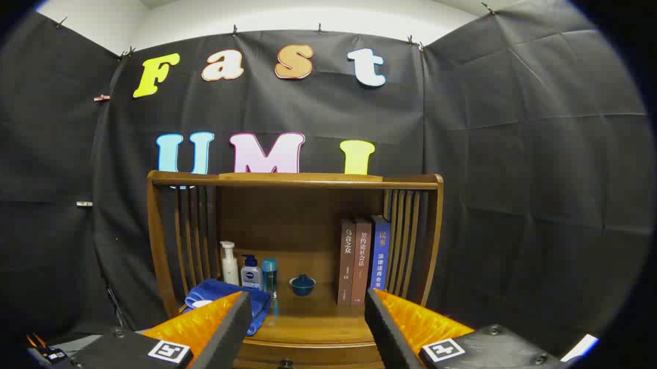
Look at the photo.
distance from the surface at (x=191, y=157) to the surface at (x=162, y=307) ... 987 mm
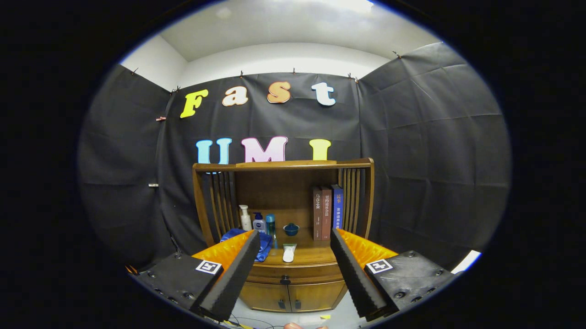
distance from the surface at (x=278, y=212) to the surface at (x=346, y=173) ... 397 mm
